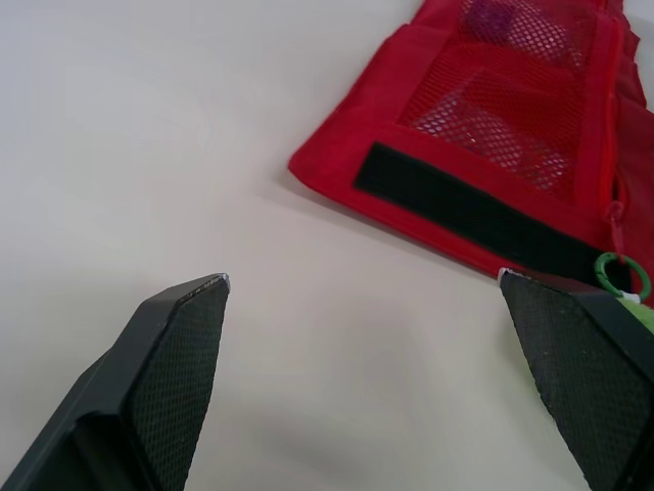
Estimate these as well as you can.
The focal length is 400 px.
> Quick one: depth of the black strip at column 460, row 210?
About 16.9 cm.
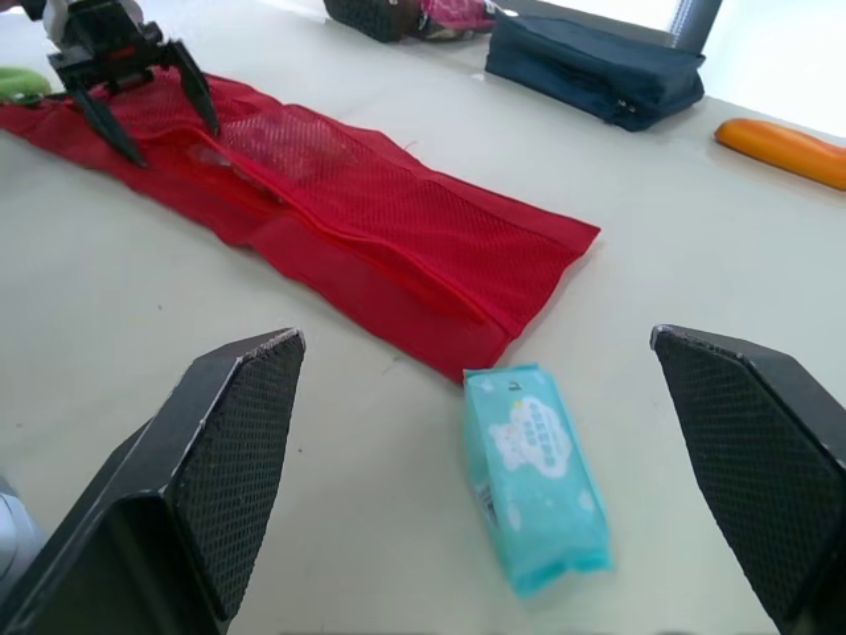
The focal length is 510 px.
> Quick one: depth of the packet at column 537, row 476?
About 20.4 cm.
